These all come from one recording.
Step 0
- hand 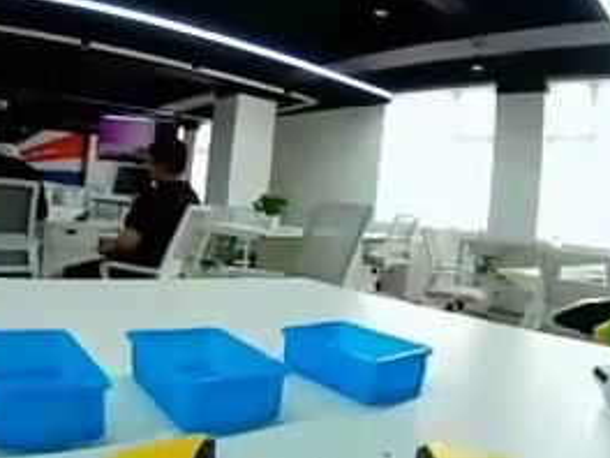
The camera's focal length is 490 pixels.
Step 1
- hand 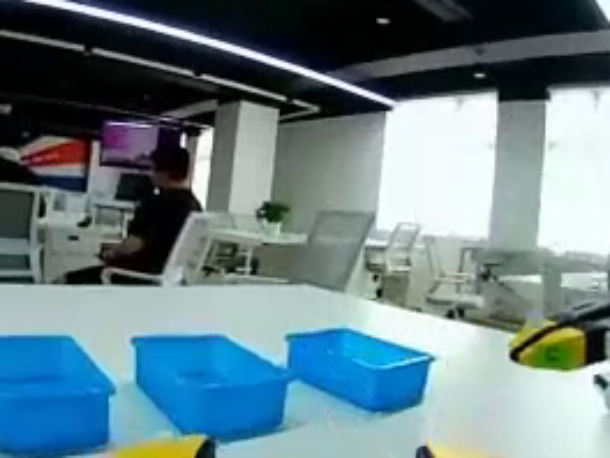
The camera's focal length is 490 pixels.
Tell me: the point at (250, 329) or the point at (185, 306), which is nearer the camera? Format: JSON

{"value": "point at (250, 329)"}

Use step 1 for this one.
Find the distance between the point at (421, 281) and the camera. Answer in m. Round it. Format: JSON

{"value_m": 4.4}

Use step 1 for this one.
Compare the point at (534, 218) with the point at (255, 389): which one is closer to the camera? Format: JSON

{"value": "point at (255, 389)"}

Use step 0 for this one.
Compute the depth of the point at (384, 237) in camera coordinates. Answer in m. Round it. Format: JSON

{"value_m": 4.5}

